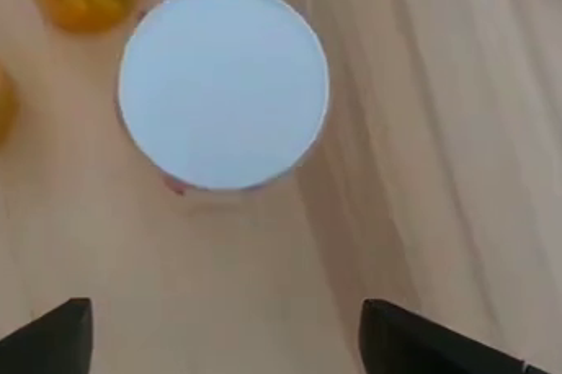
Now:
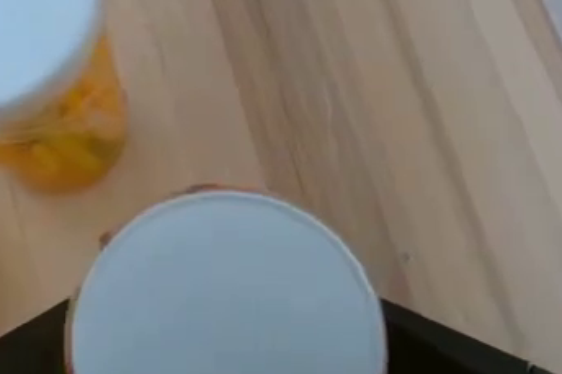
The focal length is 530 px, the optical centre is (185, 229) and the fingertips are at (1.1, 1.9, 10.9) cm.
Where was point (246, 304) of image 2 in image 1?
[239, 64]
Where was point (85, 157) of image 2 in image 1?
[109, 3]
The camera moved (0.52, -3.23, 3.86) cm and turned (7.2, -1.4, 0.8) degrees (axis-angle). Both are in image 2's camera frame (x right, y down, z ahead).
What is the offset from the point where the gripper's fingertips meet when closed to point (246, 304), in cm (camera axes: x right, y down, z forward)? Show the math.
Match in image 1: (239, 64)
Lens distortion: small
Without the rotation = (239, 64) rotated by (-7.2, 1.4, -0.8) degrees = (249, 134)
Shift in y = 134 - 304 = -170 px
Pixels from centre = 134 - 229 = -95 px
Depth = (focal length * move down - pixels from centre * move ahead) / shift = (530 * (-3.23) - (-95) * 3.86) / (-170) = (-1711.9 - (-366.7)) / (-170) = -1345.2 / (-170) = 7.9 cm
Right of the camera = (x - centre x) * depth / focal length = (246 - 185) * 7.9 / 530 = 0.9 cm
Down from the camera = (y - centre y) * depth / focal length = (304 - 229) * 7.9 / 530 = 1.1 cm
Offset = (right, down, depth) - fingertips = (0.9, 1.1, 7.9) - (1.1, 1.9, 10.9) = (-0.2, -0.8, -3.0) cm
Would the fingertips close on that exact spot? maybe
